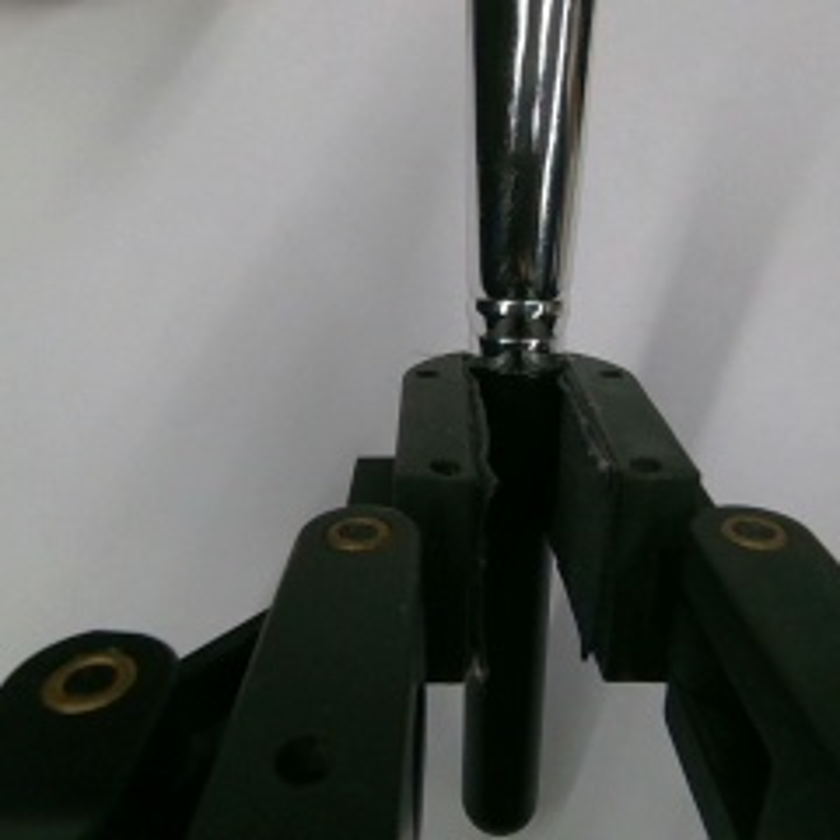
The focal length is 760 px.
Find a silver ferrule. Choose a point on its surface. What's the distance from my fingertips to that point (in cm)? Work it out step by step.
Where the fingertips would meet: pixel (530, 433), depth ≈ 11.2 cm
Silver ferrule: pixel (540, 127), depth ≈ 8.7 cm
Ahead = object depth − fingertip depth = 8.7 − 11.2 = -2.5 cm
Right of the fingertips ≈ -0.1 cm
Down from the fingertips ≈ -3.6 cm
Distance = √(ahead² + right² + down²) = √((-2.5)² + (-0.1)² + (-3.6)²) = 4.4 cm
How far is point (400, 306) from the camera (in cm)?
15.6
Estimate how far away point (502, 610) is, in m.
0.100
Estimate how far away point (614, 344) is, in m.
0.151
